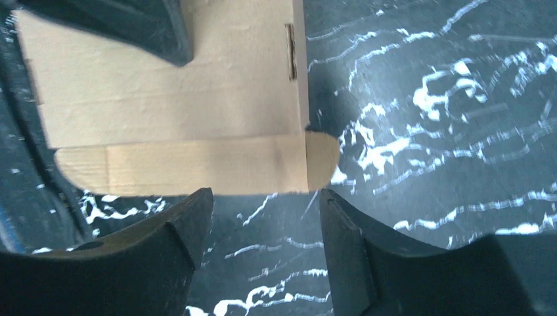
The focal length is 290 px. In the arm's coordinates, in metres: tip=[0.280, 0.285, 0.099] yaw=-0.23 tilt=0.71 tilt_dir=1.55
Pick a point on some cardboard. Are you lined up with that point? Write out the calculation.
Cardboard: pixel (163, 130)
Spot straight below the gripper: (285, 165)
Offset right in the image ≈ -0.071 m
Offset up in the image ≈ 0.032 m
Image right, in the arm's axes = (cos(yaw), sin(yaw)) = (cos(-0.23), sin(-0.23)) = (0.974, -0.228)
Image up, in the arm's axes = (-sin(yaw), cos(yaw)) = (0.228, 0.974)
Move = offset right · image right + offset up · image up = -0.071 · (0.974, -0.228) + 0.032 · (0.228, 0.974) = (-0.062, 0.047) m
Target = tip + move = (0.280, 0.285) + (-0.062, 0.047) = (0.218, 0.332) m
Distance to move = √((-0.062)² + 0.047²) = 0.078 m
Lined up (within 0.02 m)? 0.078 ≥ 0.02, so no
